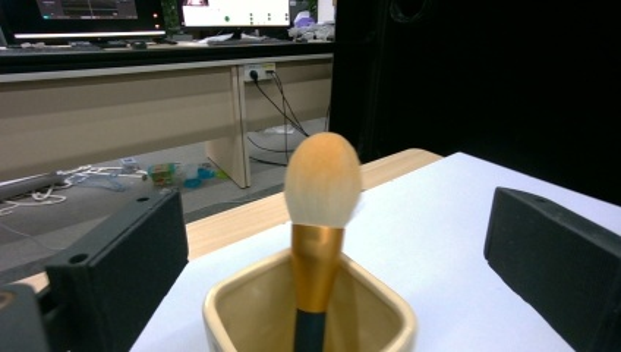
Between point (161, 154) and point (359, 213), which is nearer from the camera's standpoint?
point (359, 213)

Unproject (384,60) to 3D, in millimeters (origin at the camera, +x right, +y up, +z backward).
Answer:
(298, 466, -1281)

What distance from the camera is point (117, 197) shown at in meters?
1.73

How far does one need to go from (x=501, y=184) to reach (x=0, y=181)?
5.179ft

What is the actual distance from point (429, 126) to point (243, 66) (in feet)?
2.90

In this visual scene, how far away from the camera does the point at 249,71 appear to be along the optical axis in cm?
151.9

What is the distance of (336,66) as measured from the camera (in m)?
1.34

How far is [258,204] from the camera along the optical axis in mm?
472

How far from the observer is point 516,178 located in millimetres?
523

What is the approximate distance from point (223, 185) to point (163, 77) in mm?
720

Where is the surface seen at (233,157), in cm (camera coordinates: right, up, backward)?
(-43.3, 10.5, -179.1)

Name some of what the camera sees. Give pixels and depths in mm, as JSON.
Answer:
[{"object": "brush", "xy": [322, 179], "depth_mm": 165}]

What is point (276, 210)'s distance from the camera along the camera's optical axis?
18.04 inches

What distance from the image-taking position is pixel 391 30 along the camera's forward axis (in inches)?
48.85

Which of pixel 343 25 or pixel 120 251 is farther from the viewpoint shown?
pixel 343 25

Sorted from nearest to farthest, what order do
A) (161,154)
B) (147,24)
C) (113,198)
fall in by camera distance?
(147,24) → (113,198) → (161,154)

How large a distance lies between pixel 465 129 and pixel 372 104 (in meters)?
0.41

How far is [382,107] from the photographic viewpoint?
4.454 ft
